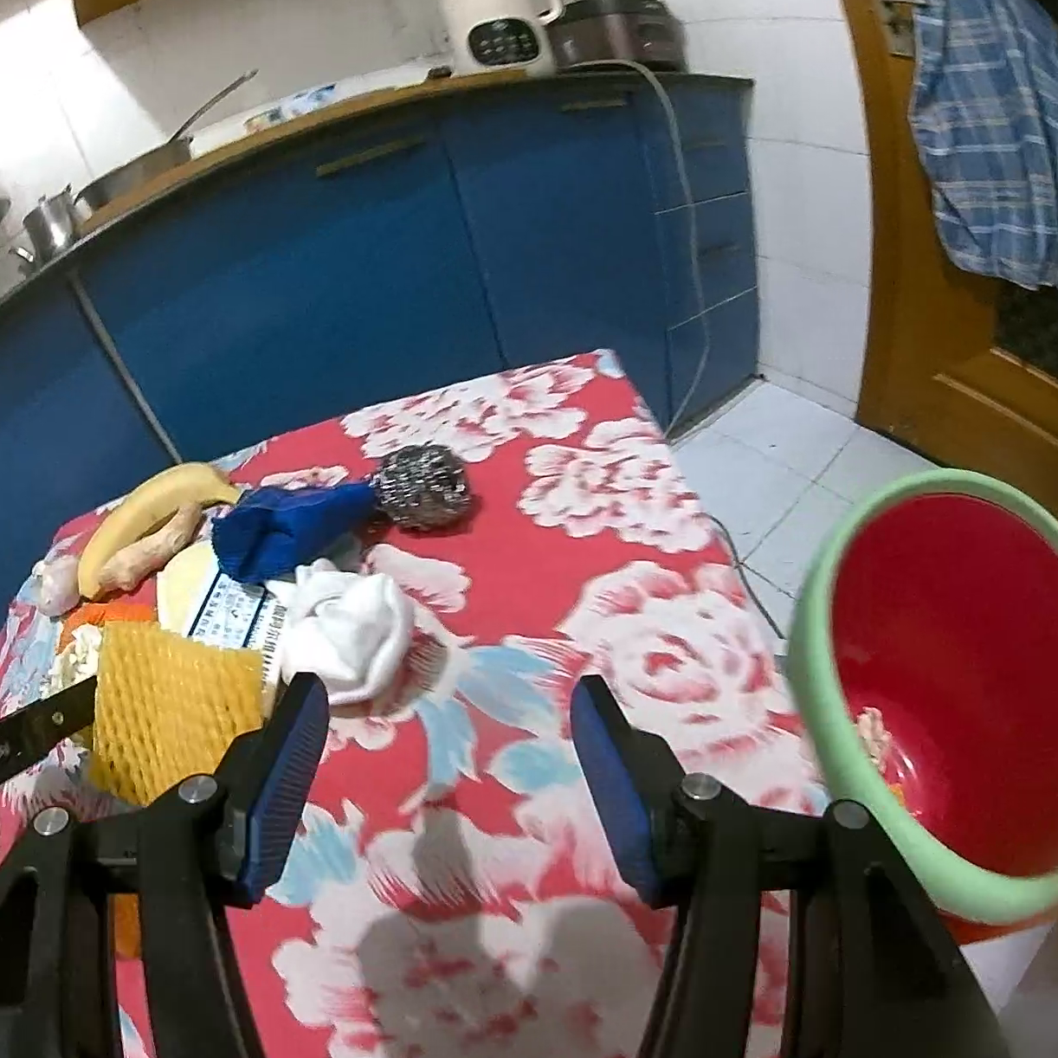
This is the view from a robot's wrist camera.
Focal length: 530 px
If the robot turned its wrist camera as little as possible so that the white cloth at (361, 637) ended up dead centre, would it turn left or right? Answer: left
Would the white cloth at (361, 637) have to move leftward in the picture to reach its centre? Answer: no
